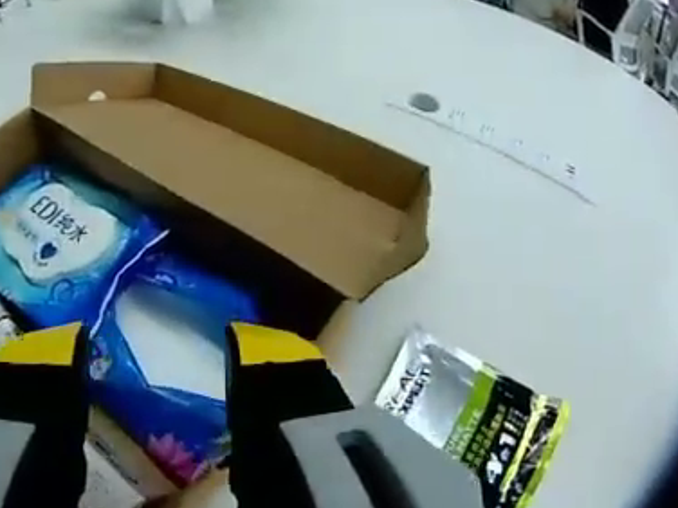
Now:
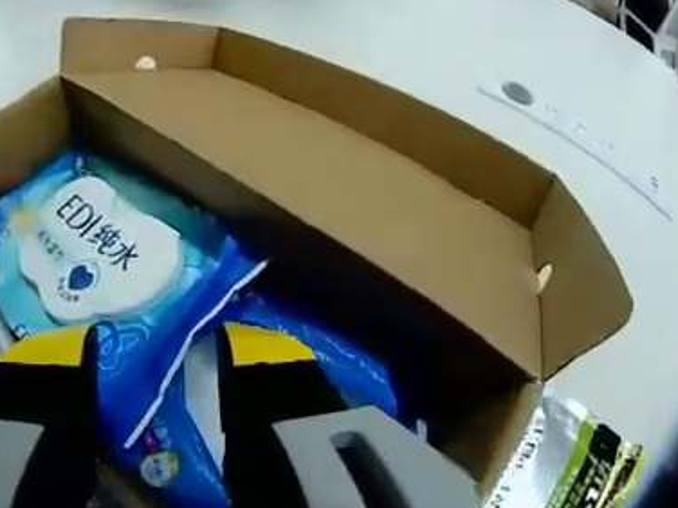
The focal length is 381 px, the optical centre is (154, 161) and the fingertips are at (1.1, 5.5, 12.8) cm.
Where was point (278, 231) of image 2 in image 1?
[180, 214]
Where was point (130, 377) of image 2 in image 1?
[81, 310]
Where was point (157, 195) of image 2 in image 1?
[102, 193]
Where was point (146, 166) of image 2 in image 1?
[95, 174]
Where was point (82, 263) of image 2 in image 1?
[49, 241]
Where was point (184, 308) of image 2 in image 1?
[116, 263]
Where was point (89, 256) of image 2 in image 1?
[54, 236]
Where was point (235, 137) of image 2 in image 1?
[155, 152]
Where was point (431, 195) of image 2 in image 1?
[319, 190]
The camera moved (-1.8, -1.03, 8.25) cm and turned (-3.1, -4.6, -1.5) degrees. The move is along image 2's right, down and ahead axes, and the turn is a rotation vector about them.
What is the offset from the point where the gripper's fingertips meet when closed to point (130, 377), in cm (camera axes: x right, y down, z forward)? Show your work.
Same point in image 1: (81, 310)
Lens distortion: too large to triangulate
Depth by eye ~ 13.4 cm
Right of the camera ~ -0.9 cm
Down from the camera ~ 8.6 cm
Offset = (right, down, depth) - fingertips = (-0.9, 8.6, 13.4) - (1.1, 5.5, 12.8) = (-2.0, 3.1, 0.6) cm
Between the fingers? no
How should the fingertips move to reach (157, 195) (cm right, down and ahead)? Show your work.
Same point in image 1: (102, 193)
Lens distortion: small
Without the rotation = (102, 193) rotated by (3.1, 4.6, 1.5) degrees = (132, 171)
Disparity in x = 132 - 157 = -25 px
Pixels from centre = 132 - 154 = -22 px
Depth = (focal length * move right - pixels from centre * move ahead) / disparity = (381 * (-1.8) - (-22) * 8.25) / (-25) = (-685.8 - (-181.5)) / (-25) = -504.3 / (-25) = 20.2 cm
Right of the camera = (x - centre x) * depth / focal length = (157 - 154) * 20.2 / 381 = 0.2 cm
Down from the camera = (y - centre y) * depth / focal length = (195 - 161) * 20.2 / 381 = 1.8 cm
Offset = (right, down, depth) - fingertips = (0.2, 1.8, 20.2) - (1.1, 5.5, 12.8) = (-0.9, -3.7, 7.4) cm
Between the fingers? no
